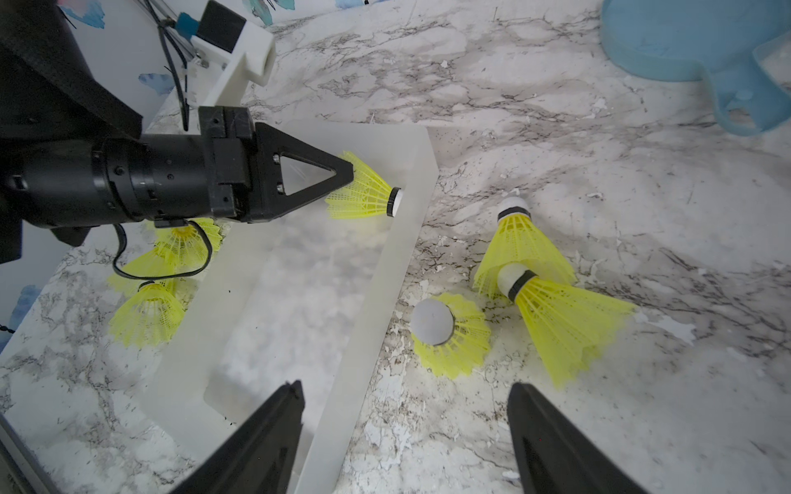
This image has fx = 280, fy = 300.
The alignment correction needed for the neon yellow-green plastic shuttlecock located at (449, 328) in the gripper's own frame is 2.9 centimeters to the right and 2.6 centimeters down.
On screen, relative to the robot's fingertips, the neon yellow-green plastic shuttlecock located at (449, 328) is higher.
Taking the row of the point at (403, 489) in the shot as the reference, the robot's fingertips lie above it.
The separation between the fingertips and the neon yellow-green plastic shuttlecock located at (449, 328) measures 7.5 centimeters.
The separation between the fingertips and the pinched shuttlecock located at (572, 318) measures 12.9 centimeters.
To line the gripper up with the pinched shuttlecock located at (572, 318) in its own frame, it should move 10.5 centimeters to the right and 2.4 centimeters down.
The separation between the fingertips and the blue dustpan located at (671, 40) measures 36.7 centimeters.
